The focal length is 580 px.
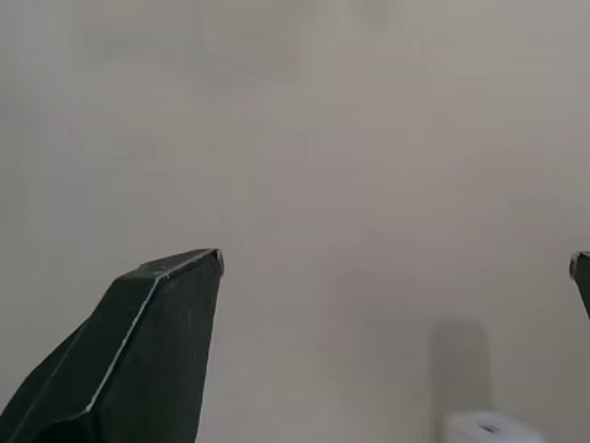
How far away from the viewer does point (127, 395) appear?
0.07 m

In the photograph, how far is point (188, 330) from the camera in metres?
0.09

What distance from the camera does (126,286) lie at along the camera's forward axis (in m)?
0.07

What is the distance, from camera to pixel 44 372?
6.5 cm

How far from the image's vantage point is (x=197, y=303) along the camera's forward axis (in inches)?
3.69

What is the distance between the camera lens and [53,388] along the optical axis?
0.208ft

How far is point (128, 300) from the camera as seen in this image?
2.87 inches

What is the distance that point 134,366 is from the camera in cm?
6.8

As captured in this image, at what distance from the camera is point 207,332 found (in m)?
0.10
